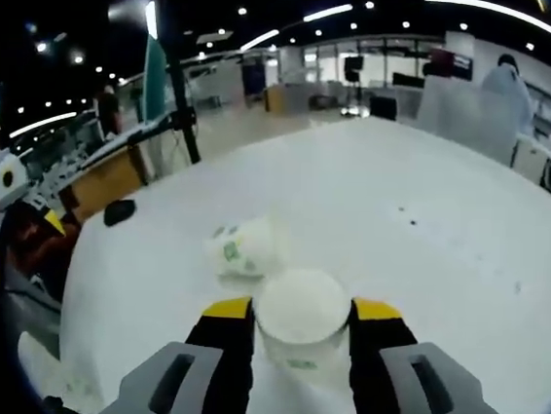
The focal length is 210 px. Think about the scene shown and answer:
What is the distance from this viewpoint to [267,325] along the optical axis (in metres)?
0.085

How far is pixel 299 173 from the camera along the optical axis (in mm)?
413

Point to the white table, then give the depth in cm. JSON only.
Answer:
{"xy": [445, 225], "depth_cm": 23.1}

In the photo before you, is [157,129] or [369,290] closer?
[369,290]

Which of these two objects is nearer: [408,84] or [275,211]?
[275,211]

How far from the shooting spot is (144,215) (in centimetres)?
36.7

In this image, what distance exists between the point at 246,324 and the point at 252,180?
351 millimetres

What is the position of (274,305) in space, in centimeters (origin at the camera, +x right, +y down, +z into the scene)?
(-0.2, 4.8, 9.4)

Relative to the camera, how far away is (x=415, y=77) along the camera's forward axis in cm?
304.3

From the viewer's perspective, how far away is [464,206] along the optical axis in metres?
0.255

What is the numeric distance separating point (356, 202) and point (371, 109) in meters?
4.206

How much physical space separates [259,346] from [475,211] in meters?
0.395

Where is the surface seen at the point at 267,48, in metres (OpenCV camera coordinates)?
(-0.357, -4.145, 4.246)

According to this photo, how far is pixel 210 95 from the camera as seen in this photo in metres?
4.900

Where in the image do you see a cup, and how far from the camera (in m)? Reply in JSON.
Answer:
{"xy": [302, 315], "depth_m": 0.090}

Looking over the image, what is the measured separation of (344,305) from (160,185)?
52.1 cm

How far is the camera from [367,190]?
0.334 m

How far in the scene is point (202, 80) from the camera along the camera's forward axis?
4.643 m

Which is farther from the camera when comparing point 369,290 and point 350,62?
point 350,62
